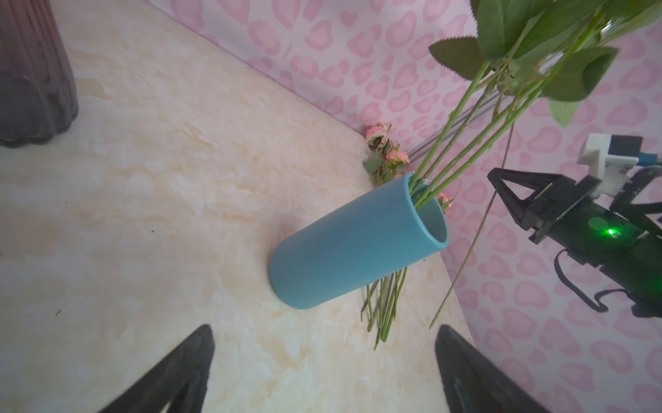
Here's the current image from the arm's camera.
Could you tell me how long the blue vase is in the real world in metres?
Answer: Probably 0.221 m.
distance camera the blue vase
(Unit: metres)
Answer: It's about 0.211 m away.
